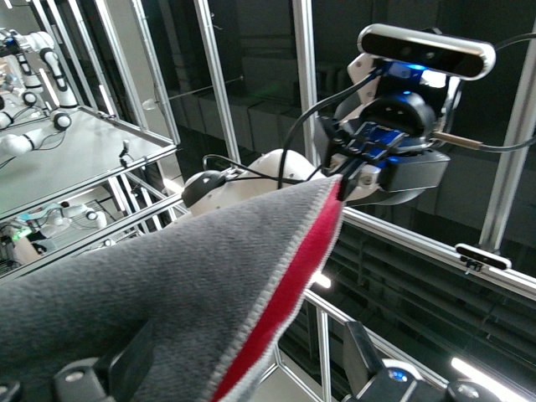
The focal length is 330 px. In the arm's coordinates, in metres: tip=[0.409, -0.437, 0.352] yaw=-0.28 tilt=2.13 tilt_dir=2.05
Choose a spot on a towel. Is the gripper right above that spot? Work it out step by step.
Towel: at (193, 301)
Going straight down, the gripper lands at: (250, 327)
Error right in the image ~ -0.009 m
Error up in the image ~ -0.038 m (measured parallel to the ground, though from here the point appears above the landing spot)
Image right, in the arm's axes = (cos(yaw), sin(yaw)) = (cos(-0.28), sin(-0.28)) = (0.961, -0.276)
Image up, in the arm's axes = (-sin(yaw), cos(yaw)) = (0.276, 0.961)
Move = error right * image right + error up * image up = -0.009 * (0.961, -0.276) + (-0.038) * (0.276, 0.961) = (-0.019, -0.034) m
Goal = tip + move = (0.409, -0.437) + (-0.019, -0.034) = (0.390, -0.471) m
Distance to move = sqrt((-0.019)**2 + (-0.034)**2) = 0.039 m
Lined up (within 0.02 m)? 0.039 >= 0.02, so no
